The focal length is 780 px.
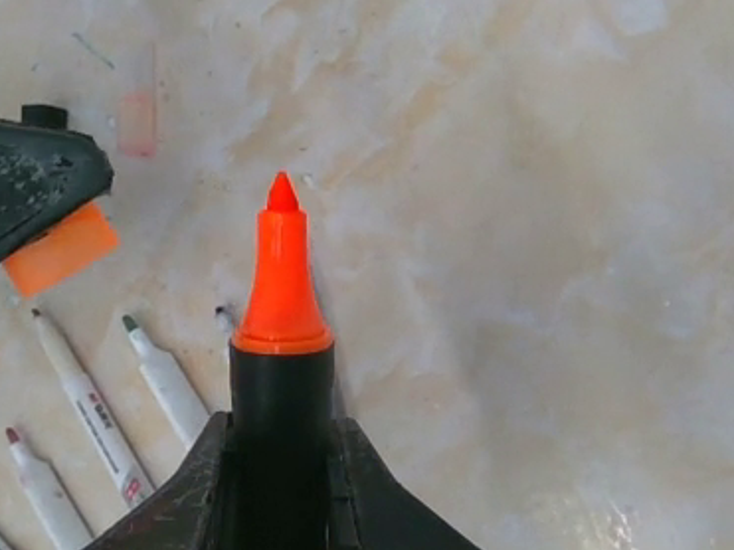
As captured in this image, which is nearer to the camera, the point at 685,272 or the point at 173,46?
the point at 685,272

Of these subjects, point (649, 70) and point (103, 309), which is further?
point (103, 309)

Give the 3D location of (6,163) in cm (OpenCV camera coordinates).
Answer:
(-7.7, -2.4, 16.3)

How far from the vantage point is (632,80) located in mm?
214

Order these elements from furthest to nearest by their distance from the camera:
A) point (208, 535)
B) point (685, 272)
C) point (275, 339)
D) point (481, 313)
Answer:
point (481, 313) > point (685, 272) > point (275, 339) > point (208, 535)

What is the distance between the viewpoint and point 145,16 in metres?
0.276

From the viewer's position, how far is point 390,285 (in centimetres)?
23.9

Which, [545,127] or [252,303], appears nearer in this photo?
[252,303]

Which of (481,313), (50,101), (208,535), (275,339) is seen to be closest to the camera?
(208,535)

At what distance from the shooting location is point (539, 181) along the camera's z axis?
0.223 metres

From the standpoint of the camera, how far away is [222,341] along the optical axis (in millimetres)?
262

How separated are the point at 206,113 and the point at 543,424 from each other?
15.0 centimetres

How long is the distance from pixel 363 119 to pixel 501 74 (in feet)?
0.143

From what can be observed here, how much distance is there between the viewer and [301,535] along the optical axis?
120 mm

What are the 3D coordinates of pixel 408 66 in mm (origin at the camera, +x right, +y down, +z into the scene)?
(12, -62, 238)

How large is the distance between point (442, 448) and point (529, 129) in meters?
0.096

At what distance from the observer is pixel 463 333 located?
0.230m

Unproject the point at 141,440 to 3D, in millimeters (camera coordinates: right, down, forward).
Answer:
(-82, 60, 275)

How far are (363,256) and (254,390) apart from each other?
13.0 cm

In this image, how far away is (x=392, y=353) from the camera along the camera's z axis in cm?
23.8

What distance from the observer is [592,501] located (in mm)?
215

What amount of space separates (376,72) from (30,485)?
0.650 feet

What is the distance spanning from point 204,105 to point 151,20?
0.039 meters
